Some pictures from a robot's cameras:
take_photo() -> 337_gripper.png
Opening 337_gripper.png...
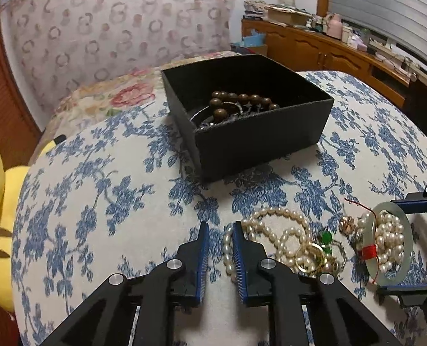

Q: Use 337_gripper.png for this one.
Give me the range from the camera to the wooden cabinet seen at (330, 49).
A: 98.7 centimeters.
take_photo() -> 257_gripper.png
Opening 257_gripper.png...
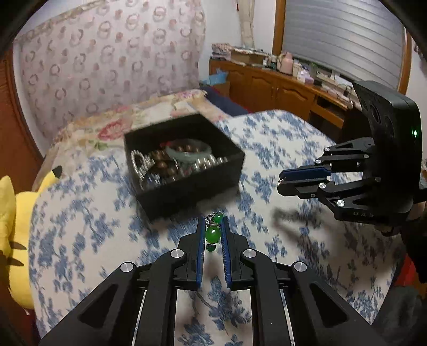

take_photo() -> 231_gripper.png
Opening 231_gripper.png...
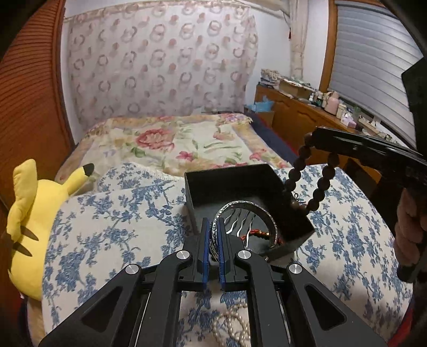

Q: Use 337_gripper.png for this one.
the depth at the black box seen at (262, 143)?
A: 14.1 centimeters.
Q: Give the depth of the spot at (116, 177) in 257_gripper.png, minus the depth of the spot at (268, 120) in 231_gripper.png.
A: -150.8 centimeters.
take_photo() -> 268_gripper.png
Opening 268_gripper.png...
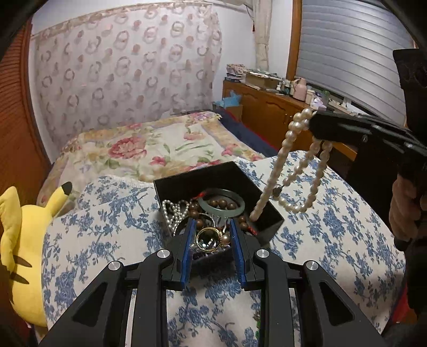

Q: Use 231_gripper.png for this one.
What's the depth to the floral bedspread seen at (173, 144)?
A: 92.4 centimeters.
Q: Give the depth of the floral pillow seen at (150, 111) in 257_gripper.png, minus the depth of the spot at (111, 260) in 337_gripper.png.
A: 90.9 centimeters.
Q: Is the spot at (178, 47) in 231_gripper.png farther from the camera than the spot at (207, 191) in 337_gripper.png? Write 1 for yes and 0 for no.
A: 1
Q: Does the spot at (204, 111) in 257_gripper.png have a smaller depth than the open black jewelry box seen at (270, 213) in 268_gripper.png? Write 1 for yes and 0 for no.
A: 0
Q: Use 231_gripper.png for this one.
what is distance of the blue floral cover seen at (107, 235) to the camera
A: 18.7 centimeters.
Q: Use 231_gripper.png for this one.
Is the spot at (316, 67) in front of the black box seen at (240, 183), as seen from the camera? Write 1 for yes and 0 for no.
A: 0
